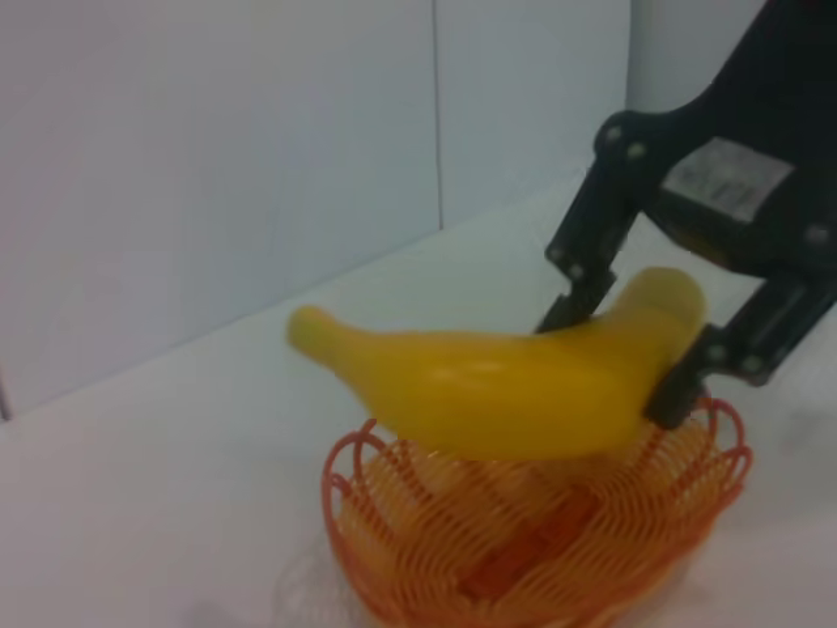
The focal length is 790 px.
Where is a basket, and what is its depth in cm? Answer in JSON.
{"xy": [446, 542], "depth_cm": 30.8}
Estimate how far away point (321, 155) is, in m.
0.557
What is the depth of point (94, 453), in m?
0.397
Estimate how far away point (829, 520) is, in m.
0.324
